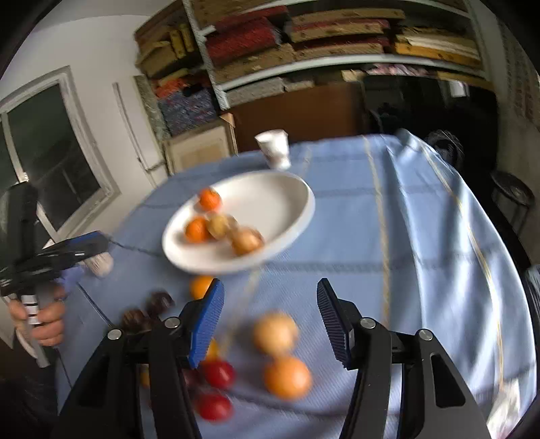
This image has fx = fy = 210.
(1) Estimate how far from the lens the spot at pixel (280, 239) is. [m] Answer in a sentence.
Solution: Judging by eye, the spot at pixel (280, 239) is 0.244 m from the camera.
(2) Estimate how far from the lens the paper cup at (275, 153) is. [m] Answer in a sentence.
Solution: Judging by eye, the paper cup at (275, 153) is 0.473 m from the camera.
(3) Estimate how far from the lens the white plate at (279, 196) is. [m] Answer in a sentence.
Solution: Judging by eye, the white plate at (279, 196) is 0.379 m from the camera.
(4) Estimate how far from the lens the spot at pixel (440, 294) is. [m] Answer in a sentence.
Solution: Judging by eye, the spot at pixel (440, 294) is 0.157 m from the camera.
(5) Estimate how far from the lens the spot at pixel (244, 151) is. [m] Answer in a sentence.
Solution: Judging by eye, the spot at pixel (244, 151) is 1.365 m from the camera.
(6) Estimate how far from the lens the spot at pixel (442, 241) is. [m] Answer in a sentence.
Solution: Judging by eye, the spot at pixel (442, 241) is 0.202 m from the camera.
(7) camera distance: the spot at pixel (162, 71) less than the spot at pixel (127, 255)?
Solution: No
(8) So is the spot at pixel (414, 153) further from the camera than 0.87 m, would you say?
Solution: No
